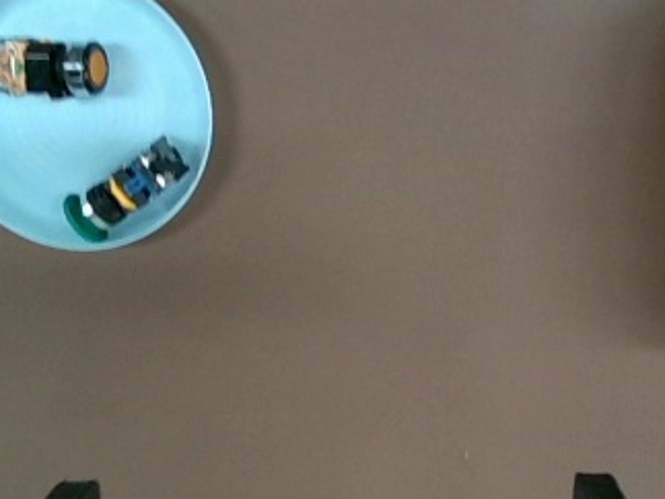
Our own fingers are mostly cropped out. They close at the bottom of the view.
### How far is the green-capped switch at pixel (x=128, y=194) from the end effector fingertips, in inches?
15.2

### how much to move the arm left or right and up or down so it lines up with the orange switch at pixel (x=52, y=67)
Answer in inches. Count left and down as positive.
8.0, -4.3

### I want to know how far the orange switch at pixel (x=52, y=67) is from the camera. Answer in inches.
19.5

